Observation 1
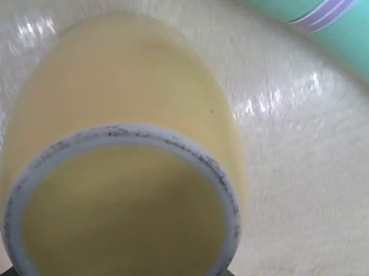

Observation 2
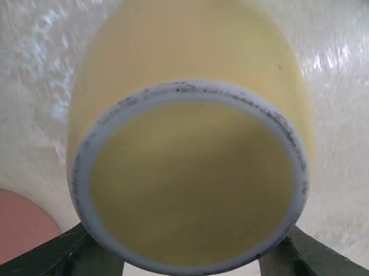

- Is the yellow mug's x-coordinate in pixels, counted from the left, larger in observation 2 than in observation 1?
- yes
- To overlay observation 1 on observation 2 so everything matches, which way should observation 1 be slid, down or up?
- up
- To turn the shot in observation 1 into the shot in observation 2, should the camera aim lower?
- yes
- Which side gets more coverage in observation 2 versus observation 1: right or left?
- left
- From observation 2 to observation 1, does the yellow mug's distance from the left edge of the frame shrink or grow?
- shrink
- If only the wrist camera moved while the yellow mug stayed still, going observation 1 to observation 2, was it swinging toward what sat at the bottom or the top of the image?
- the bottom
